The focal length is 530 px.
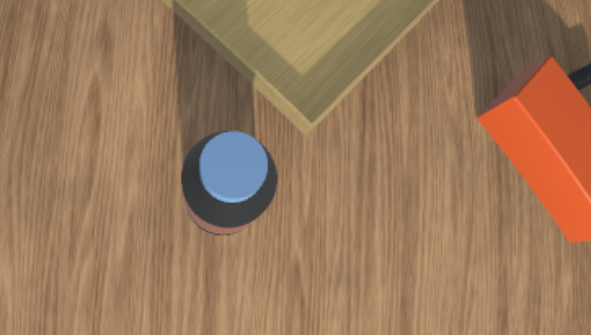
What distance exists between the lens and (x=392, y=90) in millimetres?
371

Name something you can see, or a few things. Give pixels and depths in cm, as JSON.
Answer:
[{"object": "block", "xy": [564, 152], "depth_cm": 32.9}, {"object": "bottle", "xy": [227, 178], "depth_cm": 22.8}]

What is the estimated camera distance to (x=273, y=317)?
12.86 inches

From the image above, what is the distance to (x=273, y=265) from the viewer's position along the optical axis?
0.333 meters

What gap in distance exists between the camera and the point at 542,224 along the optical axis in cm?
37.5
